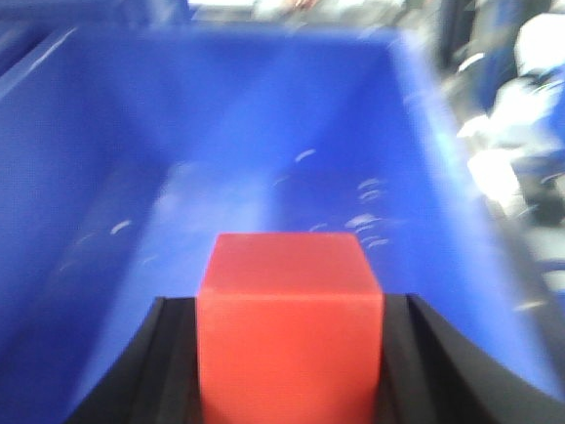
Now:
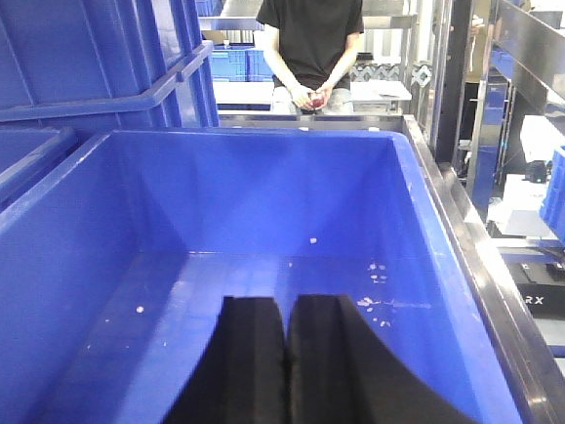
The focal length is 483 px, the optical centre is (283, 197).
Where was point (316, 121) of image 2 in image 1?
[305, 26]
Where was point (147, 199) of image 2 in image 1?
[120, 109]
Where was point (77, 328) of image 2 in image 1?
[50, 248]
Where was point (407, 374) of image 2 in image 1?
on the gripper
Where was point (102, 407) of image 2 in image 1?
[81, 329]
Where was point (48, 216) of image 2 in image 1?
[2, 127]
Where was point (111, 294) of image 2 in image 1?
[87, 211]
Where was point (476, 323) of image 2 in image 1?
[485, 249]
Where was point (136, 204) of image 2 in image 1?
[108, 114]
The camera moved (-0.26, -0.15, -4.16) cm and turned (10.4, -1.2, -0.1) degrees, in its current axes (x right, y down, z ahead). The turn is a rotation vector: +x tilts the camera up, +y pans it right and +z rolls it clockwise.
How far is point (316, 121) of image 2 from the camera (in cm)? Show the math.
In image 1: (305, 26)
Lens distortion: small
Without the rotation = (305, 26) rotated by (-10.4, 1.2, 0.1) degrees = (314, 120)
Shift in x = 314 - 316 = -2 px, too small to triangulate
Depth ~ 104.2 cm
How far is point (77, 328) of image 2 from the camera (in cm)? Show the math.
In image 1: (50, 248)
Lens distortion: small
Without the rotation = (50, 248) rotated by (-10.4, 1.2, 0.1) degrees = (54, 338)
Shift in x = 54 - 77 = -23 px
Pixels from centre = 54 - 283 = -229 px
Depth = (focal length * move right - pixels from centre * move ahead) / shift = (483 * (-0.26) - (-229) * (-4.16)) / (-23) = (-125.58 - 952.64) / (-23) = -1078.22 / (-23) = 46.9 cm
